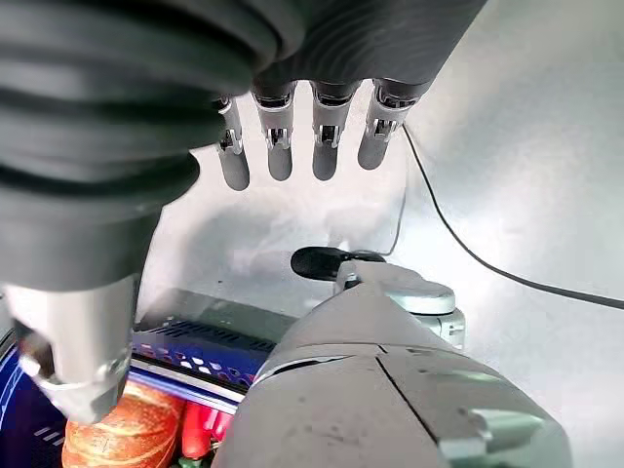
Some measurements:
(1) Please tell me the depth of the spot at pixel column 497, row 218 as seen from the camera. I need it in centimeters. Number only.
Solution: 58.4
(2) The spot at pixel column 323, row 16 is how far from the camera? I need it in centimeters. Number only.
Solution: 7.0
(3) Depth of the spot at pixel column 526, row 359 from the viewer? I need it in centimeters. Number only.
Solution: 61.0
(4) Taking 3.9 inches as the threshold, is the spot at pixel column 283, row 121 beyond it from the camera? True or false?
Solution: True.
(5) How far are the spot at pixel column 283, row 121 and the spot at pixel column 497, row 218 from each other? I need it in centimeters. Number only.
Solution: 58.0
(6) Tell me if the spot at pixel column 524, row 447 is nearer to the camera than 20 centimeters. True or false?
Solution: True.
